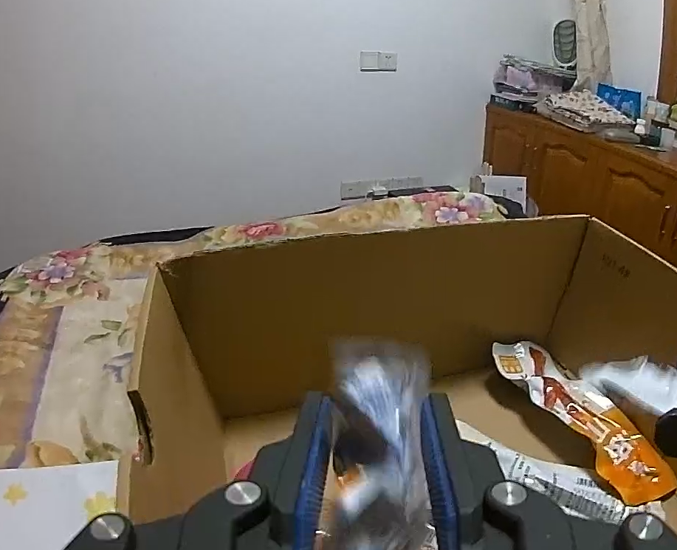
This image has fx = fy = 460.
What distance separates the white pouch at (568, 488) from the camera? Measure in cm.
21.6
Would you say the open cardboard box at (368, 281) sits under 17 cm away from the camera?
Nope.
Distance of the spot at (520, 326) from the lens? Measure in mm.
332
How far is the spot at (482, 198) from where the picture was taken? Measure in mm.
1351
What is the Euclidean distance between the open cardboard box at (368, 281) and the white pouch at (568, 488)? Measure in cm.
17.4
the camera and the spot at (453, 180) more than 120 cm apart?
Yep.
